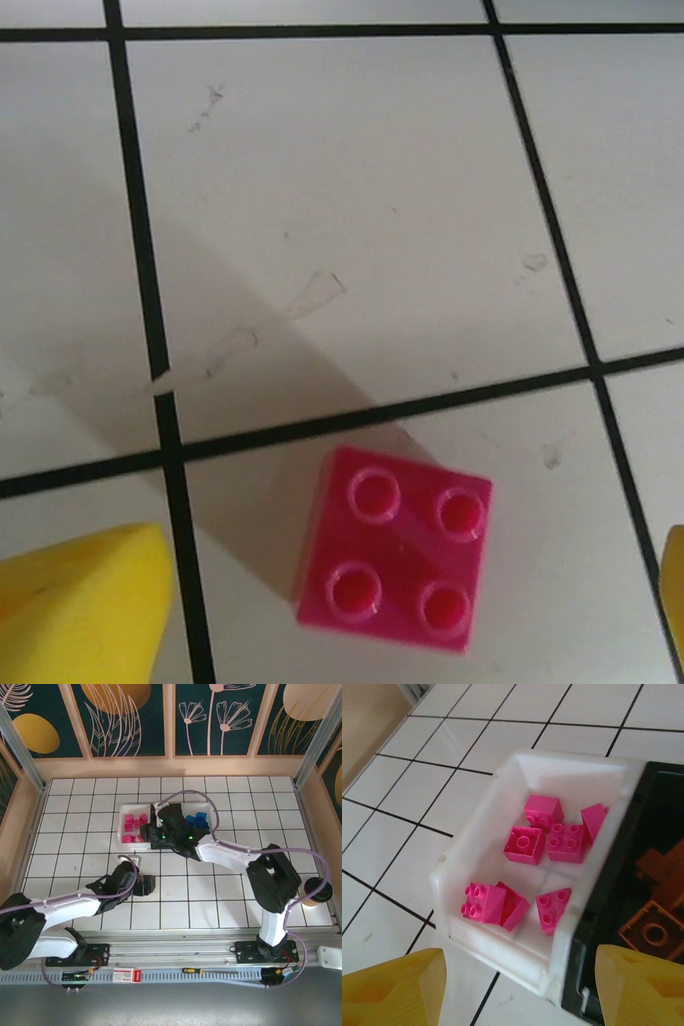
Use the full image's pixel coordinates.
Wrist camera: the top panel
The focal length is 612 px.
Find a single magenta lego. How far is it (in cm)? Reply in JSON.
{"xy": [396, 550], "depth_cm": 10.8}
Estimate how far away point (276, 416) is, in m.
0.129
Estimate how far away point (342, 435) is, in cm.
13.2
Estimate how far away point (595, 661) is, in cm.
13.2
